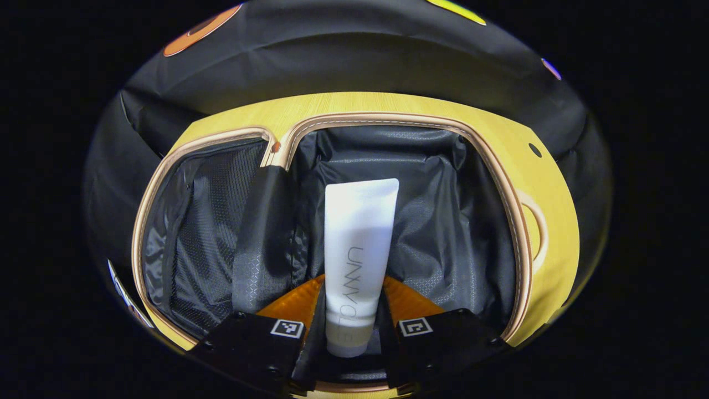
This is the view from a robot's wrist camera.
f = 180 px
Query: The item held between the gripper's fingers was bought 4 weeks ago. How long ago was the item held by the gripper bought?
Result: 4 weeks ago
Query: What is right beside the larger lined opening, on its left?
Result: A smaller opening with dark mesh lining.
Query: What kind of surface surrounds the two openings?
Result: It is a yellowish, wood-look panel with pinkish-tan rims around the openings.
Query: Which lies at the greater depth: the surface at 420,157 or the white tube at pixel 359,249?
Result: surface at 420,157
Query: So is the surface at 448,90 further from the camera than 10 cm, would you say?
Result: Yes
Query: The surface at 268,127 closer than the surface at 217,152?
Result: No
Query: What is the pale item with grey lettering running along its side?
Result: It is a white squeeze tube, like one for a cosmetic product.
Query: From the camera, how far is the surface at 311,296 in centimetres? Just the number.
Result: 10.1
